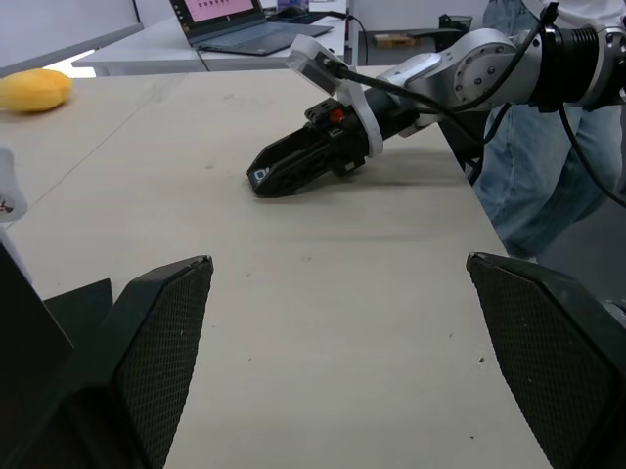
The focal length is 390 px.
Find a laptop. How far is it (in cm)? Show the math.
Position in the image: (233, 26)
Edges: (182, 27), (332, 27)
Size in pixels = 332 − 182 = 150 px
Actual size ≈ 37.7 cm
Depth = focal length × actual size ÷ size in pixels = 390 × 37.7 ÷ 150 = 98.0 cm
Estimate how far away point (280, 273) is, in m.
0.267
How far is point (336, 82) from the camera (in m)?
0.318
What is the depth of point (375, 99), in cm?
33.4
